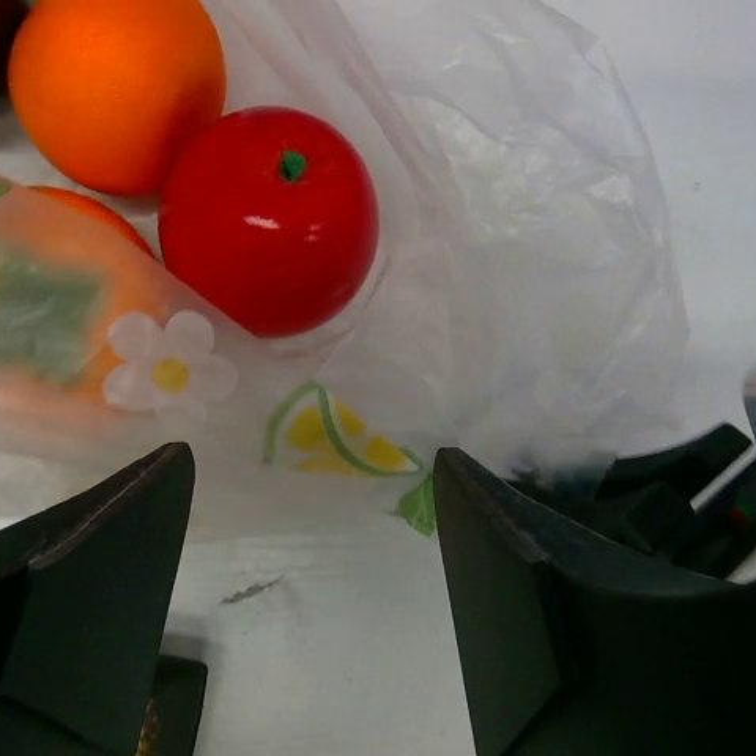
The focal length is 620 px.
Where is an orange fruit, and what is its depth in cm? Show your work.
Location: (115, 82)
Edge pixels: (11, 98), (224, 98)
Apparent size = 224 - 11 = 213 px
Real size ~ 6.8 cm
Depth = focal length * real size / apparent size = 620 * 6.8 / 213 = 19.8 cm
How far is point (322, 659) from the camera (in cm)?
28.0
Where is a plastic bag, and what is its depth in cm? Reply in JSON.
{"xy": [515, 329], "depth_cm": 28.4}
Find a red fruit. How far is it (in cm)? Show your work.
Location: (270, 219)
Edge pixels: (184, 150), (362, 283)
Apparent size = sqrt((362 - 184)**2 + (283 - 150)**2) = 222 px
Real size ~ 7.4 cm
Depth = focal length * real size / apparent size = 620 * 7.4 / 222 = 20.7 cm
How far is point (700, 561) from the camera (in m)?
0.17
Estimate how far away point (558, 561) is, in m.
0.08
